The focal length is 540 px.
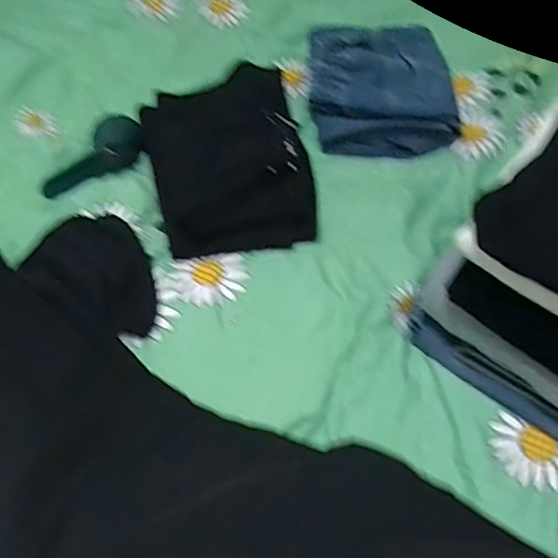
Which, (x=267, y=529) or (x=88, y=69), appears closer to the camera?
(x=267, y=529)

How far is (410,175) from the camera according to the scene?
0.775m

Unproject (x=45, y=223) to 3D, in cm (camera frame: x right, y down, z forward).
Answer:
(-30.4, -7.2, 70.8)

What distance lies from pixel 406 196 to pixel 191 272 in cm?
31.1

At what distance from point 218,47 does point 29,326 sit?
1.776 feet

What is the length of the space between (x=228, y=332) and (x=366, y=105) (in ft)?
1.290

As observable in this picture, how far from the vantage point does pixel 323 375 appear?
2.070 feet

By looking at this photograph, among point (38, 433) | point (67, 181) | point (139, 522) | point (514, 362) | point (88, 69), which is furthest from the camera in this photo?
point (88, 69)

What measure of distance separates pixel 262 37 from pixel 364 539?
0.790m

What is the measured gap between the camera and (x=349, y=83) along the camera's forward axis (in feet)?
2.635

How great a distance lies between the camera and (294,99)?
0.831 meters

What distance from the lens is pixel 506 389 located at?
0.627m

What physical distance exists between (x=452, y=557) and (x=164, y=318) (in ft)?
1.307

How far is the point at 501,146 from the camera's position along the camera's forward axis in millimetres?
791

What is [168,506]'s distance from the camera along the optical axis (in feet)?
1.439

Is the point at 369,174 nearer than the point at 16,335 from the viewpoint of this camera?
No

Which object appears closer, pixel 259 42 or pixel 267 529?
pixel 267 529

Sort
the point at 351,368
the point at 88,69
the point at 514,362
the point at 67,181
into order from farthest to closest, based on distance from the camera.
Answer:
the point at 88,69
the point at 67,181
the point at 351,368
the point at 514,362

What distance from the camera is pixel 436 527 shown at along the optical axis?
41.5cm

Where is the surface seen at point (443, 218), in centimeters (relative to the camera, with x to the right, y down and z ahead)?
(22.0, -8.1, 72.7)

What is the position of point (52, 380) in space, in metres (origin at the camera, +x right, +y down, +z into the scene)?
(-0.242, 0.108, 0.583)

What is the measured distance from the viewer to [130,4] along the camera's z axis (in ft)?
3.053

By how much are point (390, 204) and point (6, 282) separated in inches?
19.56
